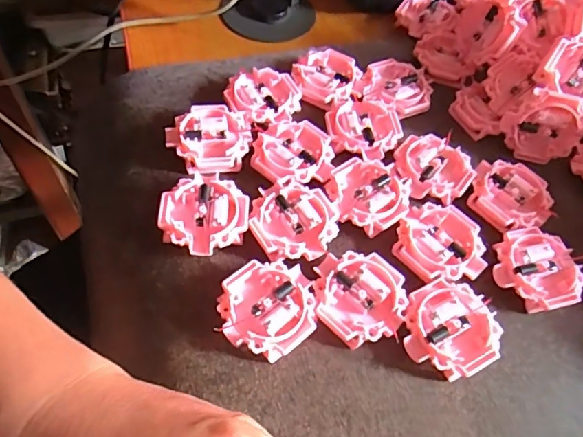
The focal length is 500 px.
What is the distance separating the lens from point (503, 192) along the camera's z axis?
33.3 cm

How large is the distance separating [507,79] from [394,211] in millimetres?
149

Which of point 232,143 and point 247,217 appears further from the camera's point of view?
point 232,143

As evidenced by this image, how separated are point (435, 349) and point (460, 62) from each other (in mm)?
241

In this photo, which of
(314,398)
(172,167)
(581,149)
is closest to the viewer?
(314,398)

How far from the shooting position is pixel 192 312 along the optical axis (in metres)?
0.277

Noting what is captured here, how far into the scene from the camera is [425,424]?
261mm

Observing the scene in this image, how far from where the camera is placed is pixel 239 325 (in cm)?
26.2

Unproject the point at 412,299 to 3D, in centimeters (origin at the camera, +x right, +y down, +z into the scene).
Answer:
(6.9, 4.6, 28.4)

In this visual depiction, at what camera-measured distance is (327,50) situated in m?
0.392

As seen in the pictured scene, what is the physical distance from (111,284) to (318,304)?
4.93 inches

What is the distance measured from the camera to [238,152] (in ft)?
1.076

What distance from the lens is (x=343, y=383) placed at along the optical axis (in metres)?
0.267

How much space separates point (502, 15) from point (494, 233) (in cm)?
16.9

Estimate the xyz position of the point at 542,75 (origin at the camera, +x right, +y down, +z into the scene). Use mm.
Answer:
(178, -101, 351)

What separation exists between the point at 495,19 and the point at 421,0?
9.8 centimetres

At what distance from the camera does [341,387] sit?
0.870 feet

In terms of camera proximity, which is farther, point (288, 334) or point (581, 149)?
point (581, 149)

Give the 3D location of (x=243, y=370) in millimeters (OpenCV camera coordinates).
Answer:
(-25, 81, 264)

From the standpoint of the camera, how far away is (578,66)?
350 mm

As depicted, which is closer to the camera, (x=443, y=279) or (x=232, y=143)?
(x=443, y=279)

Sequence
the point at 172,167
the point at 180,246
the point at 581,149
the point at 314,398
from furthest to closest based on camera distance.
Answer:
the point at 581,149 → the point at 172,167 → the point at 180,246 → the point at 314,398

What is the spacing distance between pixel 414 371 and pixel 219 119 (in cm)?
20.3
